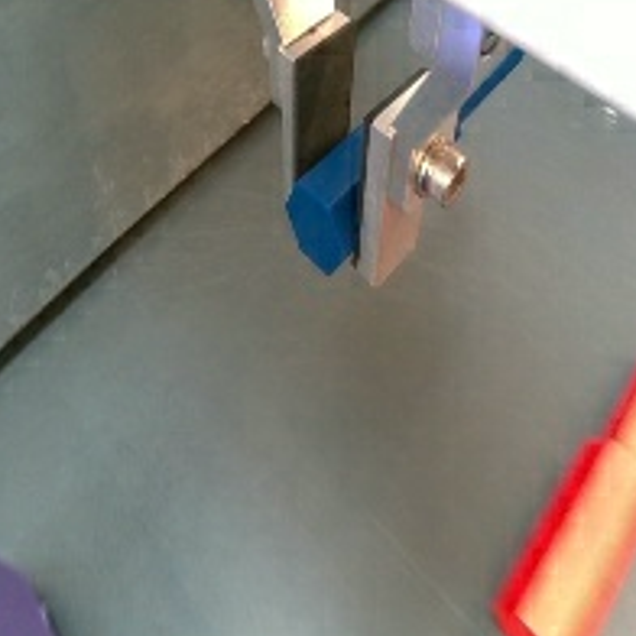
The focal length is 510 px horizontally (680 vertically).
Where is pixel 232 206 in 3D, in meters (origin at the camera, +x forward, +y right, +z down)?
(0.251, -0.042, -0.041)

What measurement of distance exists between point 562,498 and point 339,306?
0.331ft

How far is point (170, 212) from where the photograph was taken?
0.830 feet

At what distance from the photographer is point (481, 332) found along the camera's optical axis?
206 mm

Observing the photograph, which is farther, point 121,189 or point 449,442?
point 121,189

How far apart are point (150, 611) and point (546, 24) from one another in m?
0.169

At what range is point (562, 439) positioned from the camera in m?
0.184

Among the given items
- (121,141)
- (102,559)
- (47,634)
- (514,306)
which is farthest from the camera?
(121,141)

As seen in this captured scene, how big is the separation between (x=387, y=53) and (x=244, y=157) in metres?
0.098

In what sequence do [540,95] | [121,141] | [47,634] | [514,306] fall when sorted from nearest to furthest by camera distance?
[47,634]
[514,306]
[121,141]
[540,95]

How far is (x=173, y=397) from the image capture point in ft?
0.675

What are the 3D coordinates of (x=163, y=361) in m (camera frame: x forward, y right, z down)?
(0.214, -0.065, 0.014)

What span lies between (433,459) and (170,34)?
0.192 metres

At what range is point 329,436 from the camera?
0.631 ft

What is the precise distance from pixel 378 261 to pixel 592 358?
0.108 metres

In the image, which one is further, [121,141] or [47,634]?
[121,141]

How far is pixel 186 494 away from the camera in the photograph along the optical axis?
187mm

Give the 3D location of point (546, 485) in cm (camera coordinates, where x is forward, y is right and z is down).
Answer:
(17.7, 8.0, 4.4)

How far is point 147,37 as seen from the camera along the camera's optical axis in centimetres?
24.0

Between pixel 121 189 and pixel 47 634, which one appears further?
pixel 121 189

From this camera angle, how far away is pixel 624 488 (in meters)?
0.154

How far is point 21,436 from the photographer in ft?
0.669

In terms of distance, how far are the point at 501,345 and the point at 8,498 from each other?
7.76 inches
